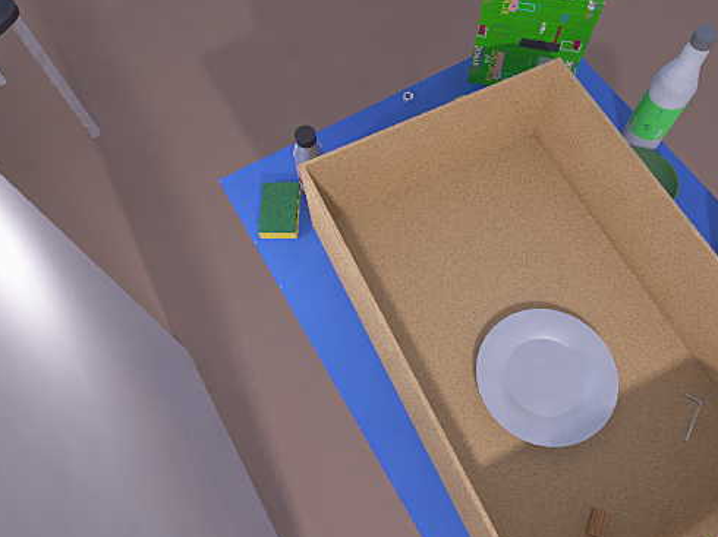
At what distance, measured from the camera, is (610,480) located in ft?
2.554

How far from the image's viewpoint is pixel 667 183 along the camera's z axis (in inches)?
37.14

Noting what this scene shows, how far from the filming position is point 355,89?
5.968 feet

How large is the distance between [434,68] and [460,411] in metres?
1.302

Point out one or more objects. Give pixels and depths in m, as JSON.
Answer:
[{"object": "sponge", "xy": [279, 209], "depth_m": 0.937}, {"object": "plate", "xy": [547, 378], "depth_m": 0.832}, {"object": "block", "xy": [597, 524], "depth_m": 0.744}, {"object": "box", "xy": [534, 18], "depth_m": 0.900}]

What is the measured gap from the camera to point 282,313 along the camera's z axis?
60.54 inches

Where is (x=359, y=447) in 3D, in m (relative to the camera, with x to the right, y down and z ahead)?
(0.002, 0.413, 1.397)

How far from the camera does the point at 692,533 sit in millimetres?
660

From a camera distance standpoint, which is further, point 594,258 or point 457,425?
point 594,258

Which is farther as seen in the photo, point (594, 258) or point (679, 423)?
point (594, 258)

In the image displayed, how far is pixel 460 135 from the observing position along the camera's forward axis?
90.4 centimetres

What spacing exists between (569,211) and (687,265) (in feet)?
0.698

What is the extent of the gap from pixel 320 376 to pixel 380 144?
2.565ft

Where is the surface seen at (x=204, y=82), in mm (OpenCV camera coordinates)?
(-467, -563, 1851)

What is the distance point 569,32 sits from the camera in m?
0.908

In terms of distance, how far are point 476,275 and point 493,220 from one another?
0.325ft

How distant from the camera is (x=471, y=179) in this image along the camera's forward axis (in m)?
0.971
